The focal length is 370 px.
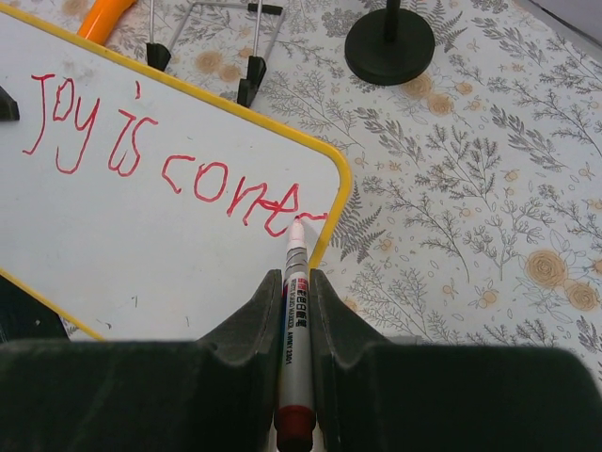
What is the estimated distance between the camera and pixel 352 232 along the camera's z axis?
419 millimetres

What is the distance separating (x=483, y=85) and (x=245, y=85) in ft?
0.96

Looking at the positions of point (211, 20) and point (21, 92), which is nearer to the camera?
point (21, 92)

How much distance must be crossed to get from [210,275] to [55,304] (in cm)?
14.2

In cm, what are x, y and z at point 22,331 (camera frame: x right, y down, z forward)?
(-33.6, 12.2, 43.9)

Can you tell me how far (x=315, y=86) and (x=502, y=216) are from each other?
27.9 cm

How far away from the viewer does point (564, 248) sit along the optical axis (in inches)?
15.05

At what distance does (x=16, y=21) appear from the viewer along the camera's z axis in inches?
10.04

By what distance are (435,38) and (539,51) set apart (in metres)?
0.13

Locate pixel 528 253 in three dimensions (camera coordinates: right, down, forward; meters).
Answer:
(0.239, 0.025, 0.386)

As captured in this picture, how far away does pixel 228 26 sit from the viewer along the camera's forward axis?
0.54 meters

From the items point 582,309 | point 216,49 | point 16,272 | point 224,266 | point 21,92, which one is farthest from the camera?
point 216,49

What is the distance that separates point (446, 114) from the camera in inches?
17.59

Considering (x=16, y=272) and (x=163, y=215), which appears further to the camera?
(x=16, y=272)

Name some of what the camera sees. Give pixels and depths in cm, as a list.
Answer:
- white-barrelled marker [293, 319]: 10.9 cm
- whiteboard [142, 255]: 25.2 cm

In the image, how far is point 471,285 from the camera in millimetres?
384

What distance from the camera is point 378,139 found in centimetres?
44.9

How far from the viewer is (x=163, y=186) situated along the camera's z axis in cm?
23.8
